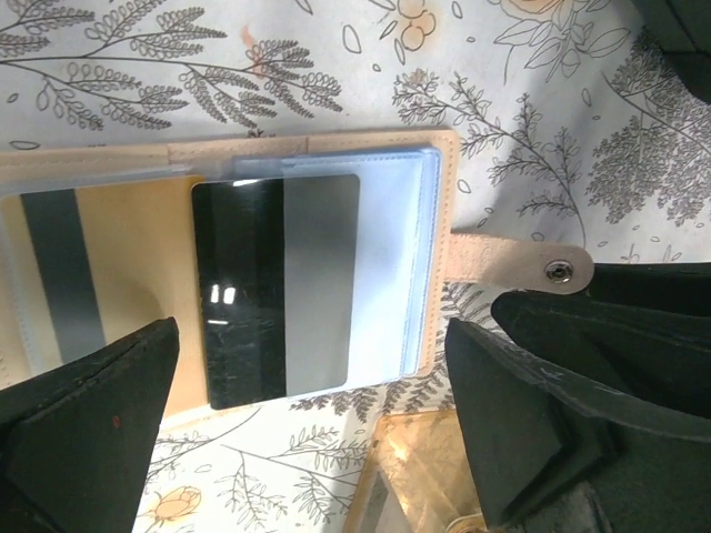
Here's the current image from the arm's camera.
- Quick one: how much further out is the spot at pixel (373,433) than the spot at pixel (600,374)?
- ~0.051 meters
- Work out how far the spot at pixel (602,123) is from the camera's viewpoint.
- ~0.206 meters
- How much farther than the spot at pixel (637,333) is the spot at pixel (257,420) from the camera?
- ~0.033 meters
